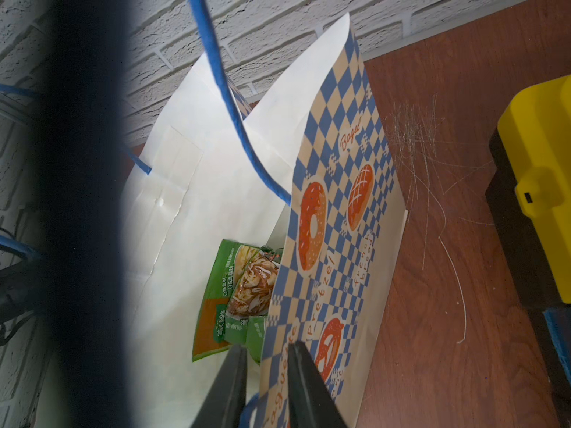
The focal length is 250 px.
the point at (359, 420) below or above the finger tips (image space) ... below
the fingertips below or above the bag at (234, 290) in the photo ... below
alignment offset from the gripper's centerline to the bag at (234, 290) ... 1.8 in left and 4.7 in down
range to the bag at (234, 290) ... 11.8 in
